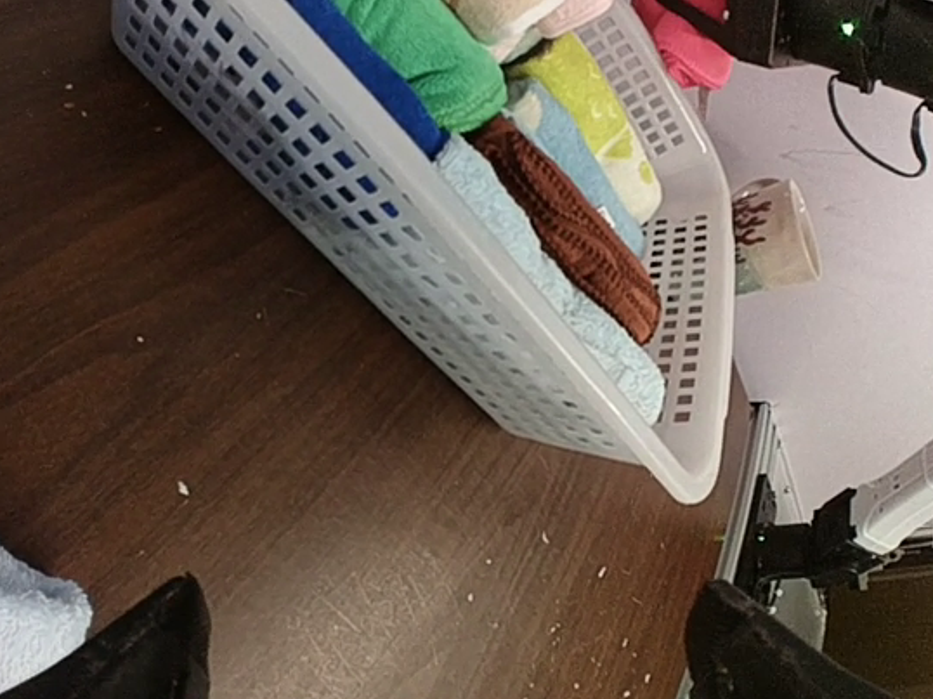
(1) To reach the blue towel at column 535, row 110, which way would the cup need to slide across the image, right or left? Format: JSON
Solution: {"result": "left"}
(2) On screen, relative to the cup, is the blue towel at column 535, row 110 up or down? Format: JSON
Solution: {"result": "up"}
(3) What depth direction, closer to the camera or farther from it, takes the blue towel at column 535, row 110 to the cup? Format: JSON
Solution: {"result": "farther"}
